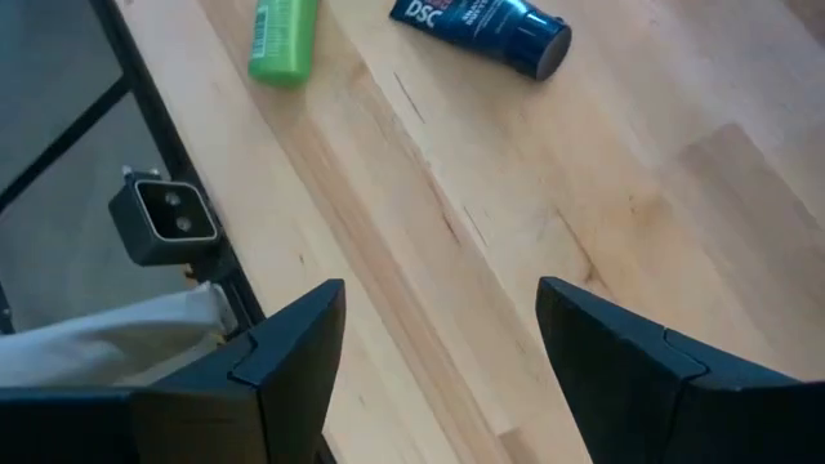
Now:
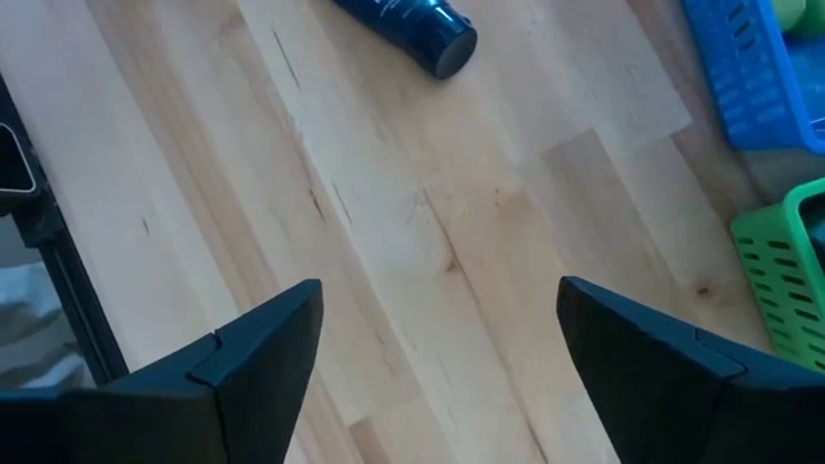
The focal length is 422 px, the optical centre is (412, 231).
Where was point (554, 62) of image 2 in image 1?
[682, 58]
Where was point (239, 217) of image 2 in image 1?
[380, 245]
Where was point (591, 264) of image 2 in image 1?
[748, 265]
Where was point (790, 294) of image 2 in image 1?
out of view
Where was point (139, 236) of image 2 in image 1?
[297, 269]
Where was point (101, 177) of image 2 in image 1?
[262, 220]
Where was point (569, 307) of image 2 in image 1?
on the gripper
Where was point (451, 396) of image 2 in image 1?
hidden
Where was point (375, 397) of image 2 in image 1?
[523, 408]
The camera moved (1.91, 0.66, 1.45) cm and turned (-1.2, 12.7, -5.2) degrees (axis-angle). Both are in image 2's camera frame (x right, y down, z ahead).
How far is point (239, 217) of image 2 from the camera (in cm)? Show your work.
Same point in image 1: (380, 245)
Lens distortion: small
Without the rotation = (380, 245) rotated by (1.2, -12.7, 5.2) degrees = (282, 229)
Parallax in x = 282 - 239 = 43 px
Pixels from centre = 282 - 412 = -130 px
Depth = (focal length · move right - pixels from centre · move ahead) / parallax = (422 · 1.91 - (-130) · 1.45) / 43 = (806.02 - (-188.5)) / 43 = 994.52 / 43 = 23.1 cm
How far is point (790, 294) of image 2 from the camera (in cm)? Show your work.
Same point in image 1: out of view, so can't triangulate
Depth by eye ≈ 16.3 cm
